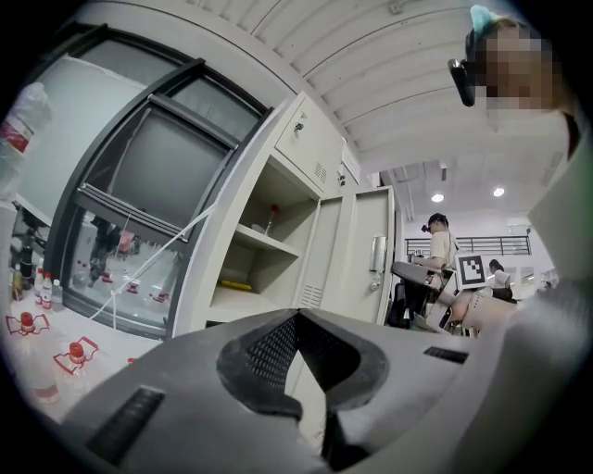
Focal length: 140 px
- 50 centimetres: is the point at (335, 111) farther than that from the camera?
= yes
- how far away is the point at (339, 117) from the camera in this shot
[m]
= 1.358
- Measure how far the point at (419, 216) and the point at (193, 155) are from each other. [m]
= 7.565
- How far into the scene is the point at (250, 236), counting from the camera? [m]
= 0.388
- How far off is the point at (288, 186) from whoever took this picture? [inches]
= 20.2
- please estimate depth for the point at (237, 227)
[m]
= 0.360
